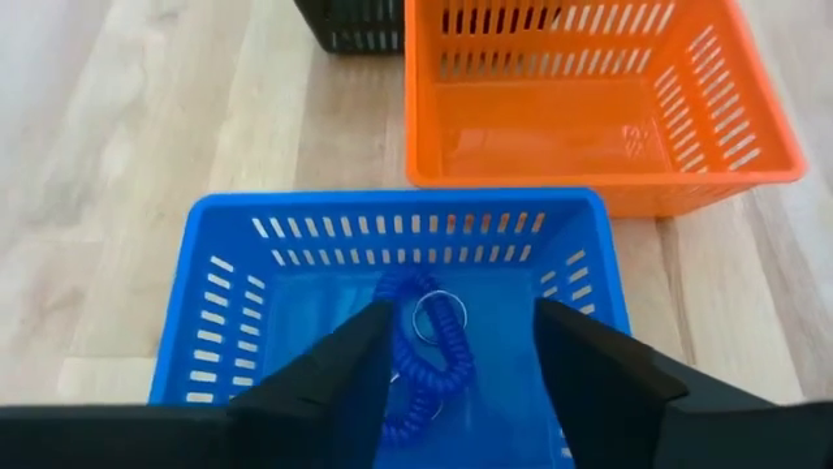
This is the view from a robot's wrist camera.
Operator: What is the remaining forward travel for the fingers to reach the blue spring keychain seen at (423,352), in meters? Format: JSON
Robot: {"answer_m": 0.065}
